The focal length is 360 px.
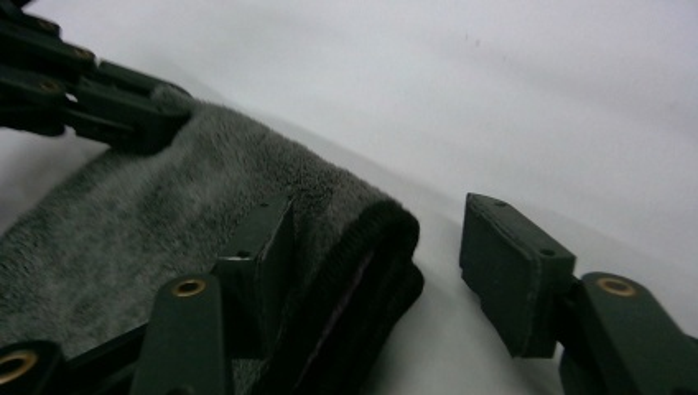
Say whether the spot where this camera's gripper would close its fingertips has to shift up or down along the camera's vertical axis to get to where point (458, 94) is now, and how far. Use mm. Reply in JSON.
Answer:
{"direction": "up", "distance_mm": 49}

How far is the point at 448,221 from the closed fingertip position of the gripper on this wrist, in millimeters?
27

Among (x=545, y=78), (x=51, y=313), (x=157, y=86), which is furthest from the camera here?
(x=157, y=86)

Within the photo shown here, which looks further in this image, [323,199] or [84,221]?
[84,221]

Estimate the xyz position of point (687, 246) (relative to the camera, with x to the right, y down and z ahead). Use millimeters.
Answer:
(95, 14, 100)

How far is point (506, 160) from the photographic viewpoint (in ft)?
0.42

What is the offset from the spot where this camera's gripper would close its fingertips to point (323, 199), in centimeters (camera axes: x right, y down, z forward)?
(-1.6, -0.6, -1.5)

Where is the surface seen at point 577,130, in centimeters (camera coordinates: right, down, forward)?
(8.1, -2.3, 12.5)

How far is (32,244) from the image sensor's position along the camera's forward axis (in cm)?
14.2

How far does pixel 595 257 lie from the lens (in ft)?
0.34

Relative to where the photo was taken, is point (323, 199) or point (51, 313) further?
point (51, 313)

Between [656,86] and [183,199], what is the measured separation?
0.558ft

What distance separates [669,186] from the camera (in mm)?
108

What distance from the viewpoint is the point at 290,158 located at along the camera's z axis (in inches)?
4.48

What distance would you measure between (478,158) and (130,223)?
0.420 feet

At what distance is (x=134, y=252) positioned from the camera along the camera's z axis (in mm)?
120

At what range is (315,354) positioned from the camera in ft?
0.27

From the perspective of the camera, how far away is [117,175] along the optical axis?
0.487 ft

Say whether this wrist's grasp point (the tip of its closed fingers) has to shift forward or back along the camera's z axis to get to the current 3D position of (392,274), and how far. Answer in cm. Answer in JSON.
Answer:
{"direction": "back", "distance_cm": 2.4}

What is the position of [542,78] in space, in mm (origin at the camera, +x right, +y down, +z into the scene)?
(76, -47, 140)

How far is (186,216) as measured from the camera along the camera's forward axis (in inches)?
4.66

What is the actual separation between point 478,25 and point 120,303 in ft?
0.58

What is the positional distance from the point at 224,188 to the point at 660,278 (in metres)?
0.13

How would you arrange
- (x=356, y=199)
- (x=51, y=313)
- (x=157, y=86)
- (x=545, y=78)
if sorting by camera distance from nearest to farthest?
1. (x=356, y=199)
2. (x=51, y=313)
3. (x=545, y=78)
4. (x=157, y=86)

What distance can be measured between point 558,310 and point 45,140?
0.27 m

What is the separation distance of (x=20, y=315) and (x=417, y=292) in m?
0.14

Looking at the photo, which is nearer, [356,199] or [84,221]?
[356,199]
